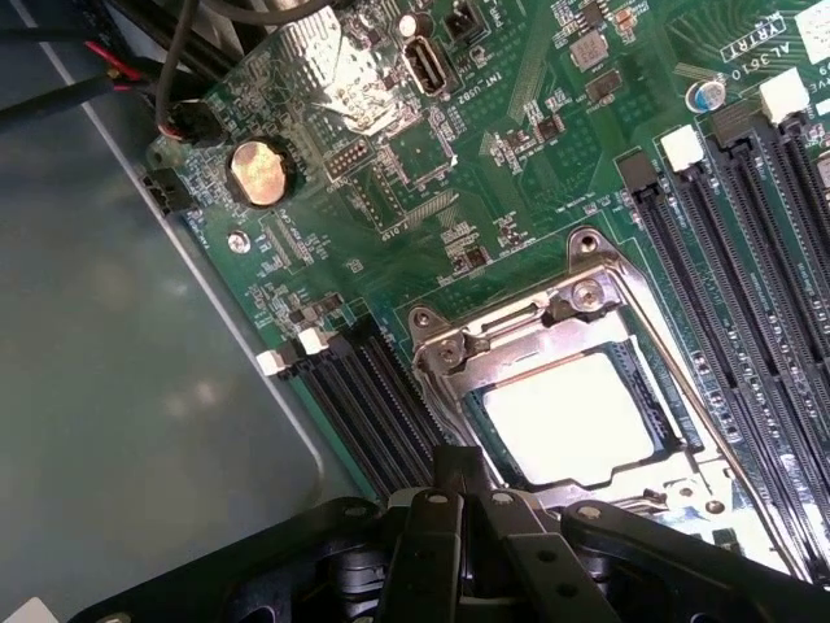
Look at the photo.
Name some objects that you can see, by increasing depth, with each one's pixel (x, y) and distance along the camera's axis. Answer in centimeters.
1. black RAM slot: [735, 286], 13.1 cm
2. black RAM slot: [745, 412], 14.3 cm
3. green motherboard: [380, 160], 15.1 cm
4. black RAM slot: [359, 383], 17.9 cm

